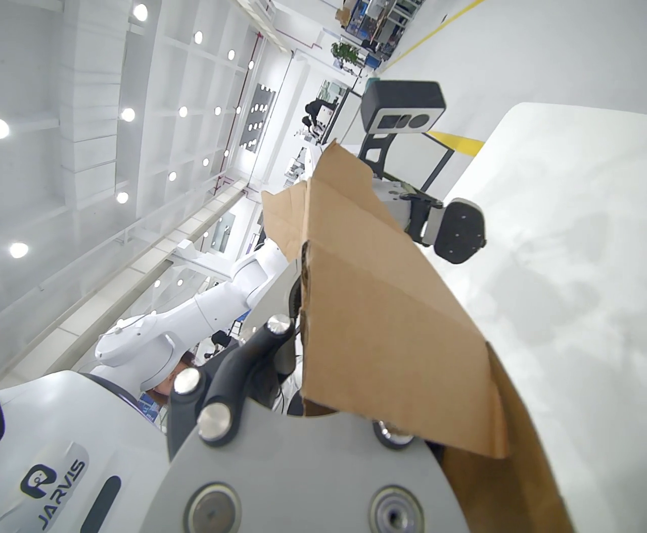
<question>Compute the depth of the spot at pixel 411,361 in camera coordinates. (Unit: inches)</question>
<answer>2.6 in</answer>
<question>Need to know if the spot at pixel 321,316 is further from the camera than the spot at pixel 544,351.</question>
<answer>No</answer>
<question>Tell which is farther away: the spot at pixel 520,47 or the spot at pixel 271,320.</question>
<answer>The spot at pixel 520,47</answer>
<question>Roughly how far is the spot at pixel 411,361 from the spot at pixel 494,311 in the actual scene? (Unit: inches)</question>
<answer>13.3 in</answer>
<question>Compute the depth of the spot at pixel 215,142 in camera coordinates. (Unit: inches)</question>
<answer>222.4 in</answer>
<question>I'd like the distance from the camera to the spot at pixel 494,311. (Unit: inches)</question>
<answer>12.5 in</answer>
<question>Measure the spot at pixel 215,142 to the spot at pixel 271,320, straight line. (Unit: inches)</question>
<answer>260.5 in</answer>
